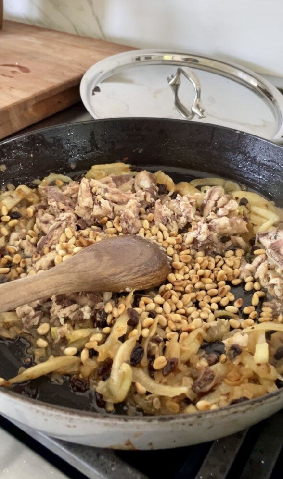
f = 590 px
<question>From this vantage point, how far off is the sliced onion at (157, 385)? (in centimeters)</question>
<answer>Somewhere near 50.9 centimetres.</answer>
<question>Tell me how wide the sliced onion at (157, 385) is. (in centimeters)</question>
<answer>I'd put it at 1.1 centimetres.</answer>
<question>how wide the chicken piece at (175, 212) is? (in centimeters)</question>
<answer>Roughly 3.4 centimetres.</answer>
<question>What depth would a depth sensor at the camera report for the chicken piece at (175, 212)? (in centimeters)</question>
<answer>The chicken piece at (175, 212) sits about 65.4 centimetres away.</answer>
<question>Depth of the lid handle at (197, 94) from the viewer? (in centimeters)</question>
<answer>Estimated at 69.4 centimetres.</answer>
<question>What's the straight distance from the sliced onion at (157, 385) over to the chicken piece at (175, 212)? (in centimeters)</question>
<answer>I get 21.5 centimetres.</answer>
